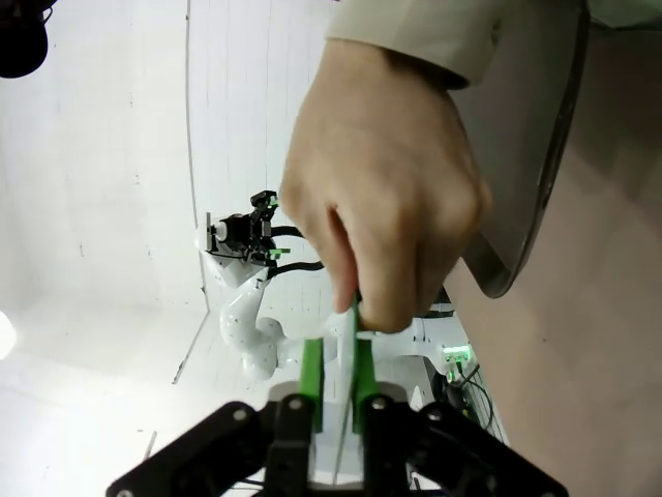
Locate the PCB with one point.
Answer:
(345, 342)

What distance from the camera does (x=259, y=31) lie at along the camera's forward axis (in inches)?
102.27

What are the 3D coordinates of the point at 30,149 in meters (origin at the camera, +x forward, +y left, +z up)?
(2.901, 3.221, 1.185)

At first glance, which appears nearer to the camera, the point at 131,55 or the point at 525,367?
the point at 525,367

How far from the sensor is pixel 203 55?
2.658 m

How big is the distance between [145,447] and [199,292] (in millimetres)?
1831

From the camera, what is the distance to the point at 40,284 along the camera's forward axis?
12.138 ft

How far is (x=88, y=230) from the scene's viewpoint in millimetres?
3399

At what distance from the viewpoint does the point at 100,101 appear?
2772 mm

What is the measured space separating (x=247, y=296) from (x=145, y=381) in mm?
2652

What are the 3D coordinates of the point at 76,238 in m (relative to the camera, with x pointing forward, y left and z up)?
(3.437, 2.834, 0.240)

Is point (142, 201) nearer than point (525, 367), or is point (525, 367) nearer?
point (525, 367)

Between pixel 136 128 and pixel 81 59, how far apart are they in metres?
0.962

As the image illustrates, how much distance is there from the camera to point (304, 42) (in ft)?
8.751

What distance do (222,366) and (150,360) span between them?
73.4 centimetres

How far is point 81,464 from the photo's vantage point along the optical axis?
2094mm

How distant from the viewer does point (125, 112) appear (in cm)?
284.9

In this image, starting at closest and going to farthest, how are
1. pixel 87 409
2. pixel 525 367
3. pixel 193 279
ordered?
pixel 525 367, pixel 87 409, pixel 193 279
